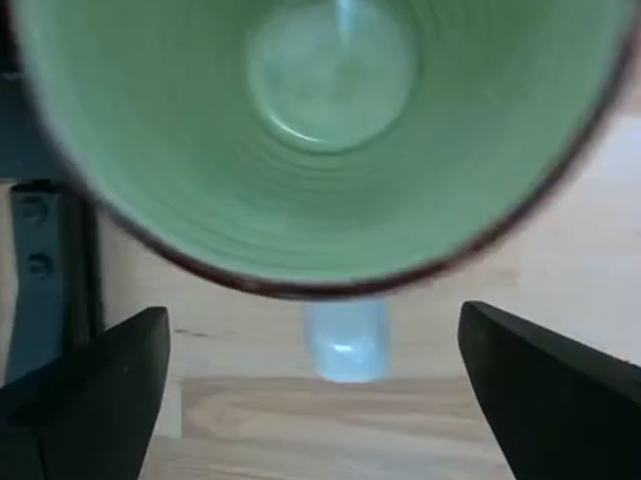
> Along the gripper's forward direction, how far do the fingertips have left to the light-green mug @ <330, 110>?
73 mm.
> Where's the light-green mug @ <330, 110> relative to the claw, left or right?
Right.
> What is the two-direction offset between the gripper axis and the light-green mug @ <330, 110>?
Right 11 mm, up 39 mm.
